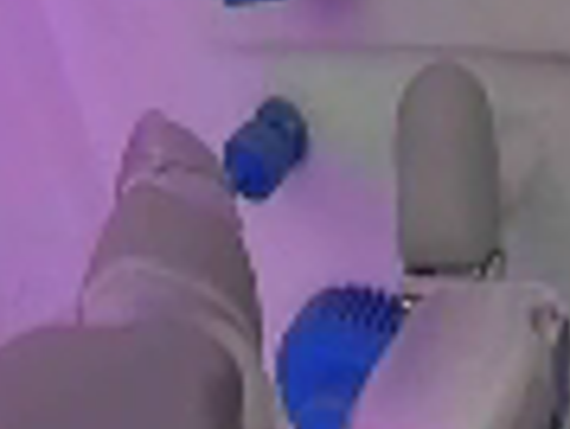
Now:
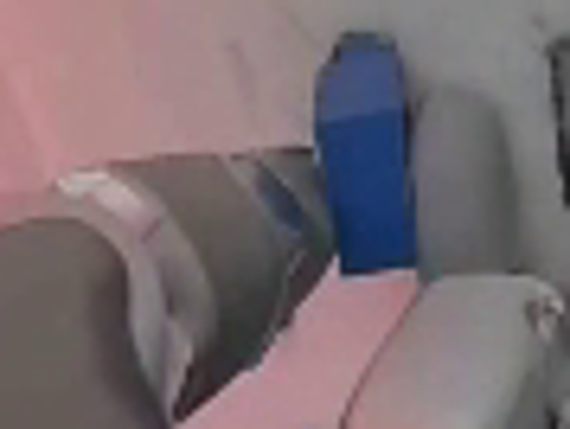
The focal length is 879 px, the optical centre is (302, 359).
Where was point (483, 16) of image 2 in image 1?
out of view
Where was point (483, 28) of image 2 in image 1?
out of view
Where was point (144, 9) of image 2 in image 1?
out of view
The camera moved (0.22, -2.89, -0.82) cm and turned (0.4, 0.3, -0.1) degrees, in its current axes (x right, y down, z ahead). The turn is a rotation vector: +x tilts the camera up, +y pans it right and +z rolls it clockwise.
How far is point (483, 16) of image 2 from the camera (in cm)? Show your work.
Match in image 1: out of view, so can't triangulate
Depth ≈ 12.1 cm
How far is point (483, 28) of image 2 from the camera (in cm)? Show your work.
Match in image 1: out of view, so can't triangulate
Depth ≈ 12.2 cm
